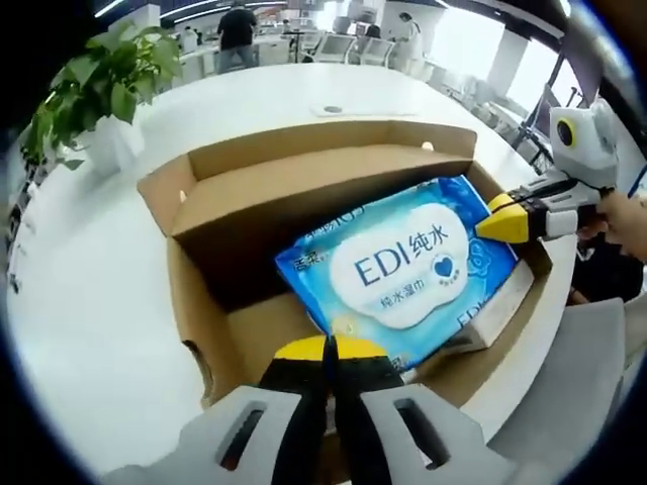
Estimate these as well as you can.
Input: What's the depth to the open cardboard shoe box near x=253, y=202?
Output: 0.119 meters
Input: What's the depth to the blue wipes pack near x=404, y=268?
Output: 0.136 meters
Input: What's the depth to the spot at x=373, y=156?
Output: 0.210 meters
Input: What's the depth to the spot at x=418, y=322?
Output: 0.125 meters
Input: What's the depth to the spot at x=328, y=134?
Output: 0.266 meters
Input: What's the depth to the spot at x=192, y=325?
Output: 0.084 meters
